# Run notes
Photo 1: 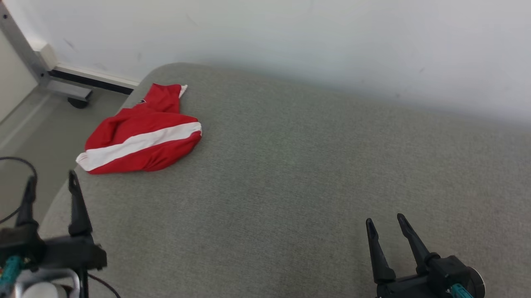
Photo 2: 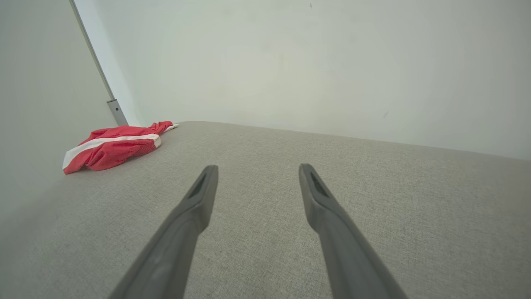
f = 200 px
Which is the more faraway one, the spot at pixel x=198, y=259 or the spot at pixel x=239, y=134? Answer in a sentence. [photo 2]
The spot at pixel x=239, y=134 is farther.
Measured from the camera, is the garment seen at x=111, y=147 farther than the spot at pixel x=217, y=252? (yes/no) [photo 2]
yes
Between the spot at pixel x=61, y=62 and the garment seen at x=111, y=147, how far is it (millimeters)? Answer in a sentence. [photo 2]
I get 783 millimeters.
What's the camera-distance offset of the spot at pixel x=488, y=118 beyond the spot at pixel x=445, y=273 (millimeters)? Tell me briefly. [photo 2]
About 243 millimeters.
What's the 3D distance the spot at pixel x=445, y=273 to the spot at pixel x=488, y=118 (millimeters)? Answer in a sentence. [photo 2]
It's about 436 millimeters.
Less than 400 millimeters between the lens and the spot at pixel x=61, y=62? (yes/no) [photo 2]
no
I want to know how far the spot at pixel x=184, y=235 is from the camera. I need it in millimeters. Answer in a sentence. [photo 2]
I'd say 70 millimeters.
